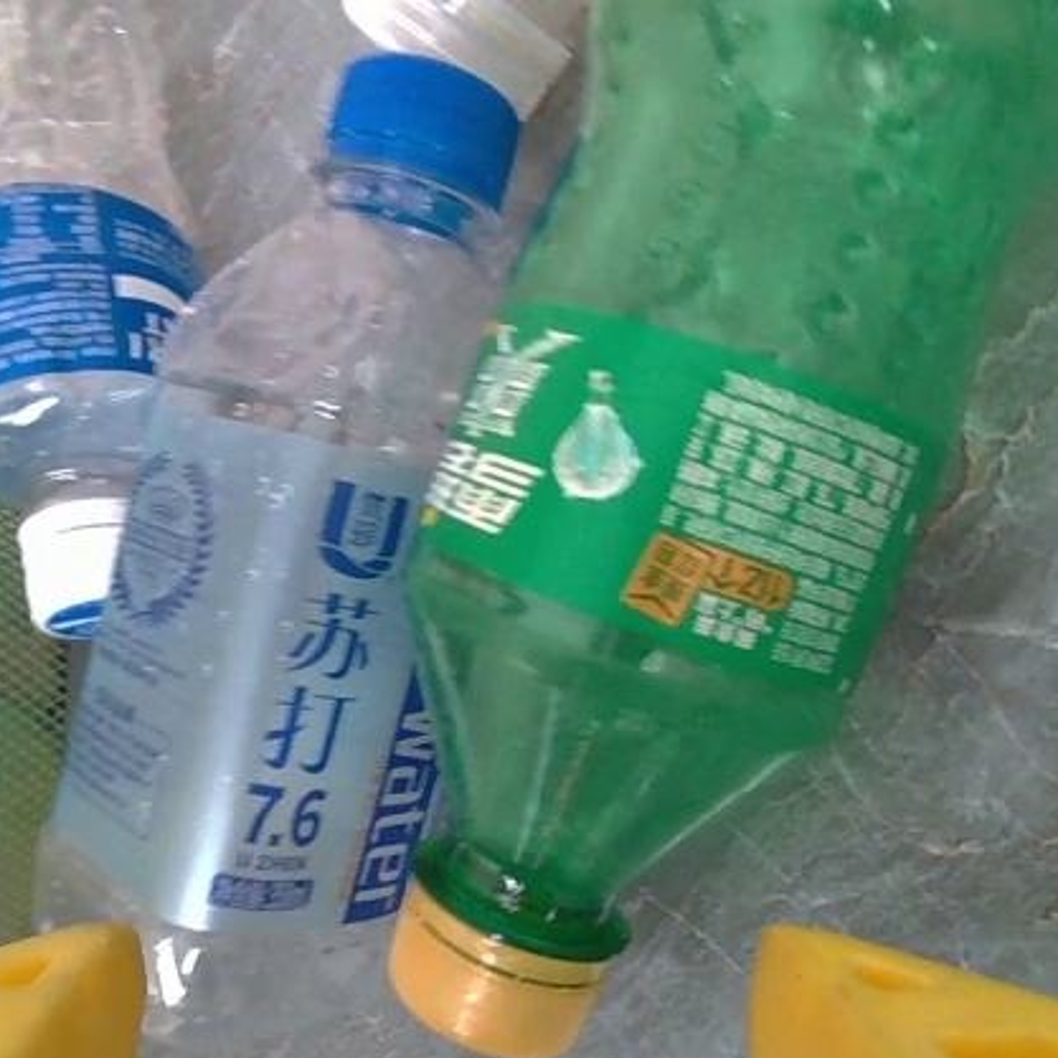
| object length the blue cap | 0.030 m. |
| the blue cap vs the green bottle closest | The green bottle. |
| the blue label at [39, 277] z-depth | 0.200 m. |
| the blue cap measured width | 0.017 m. |
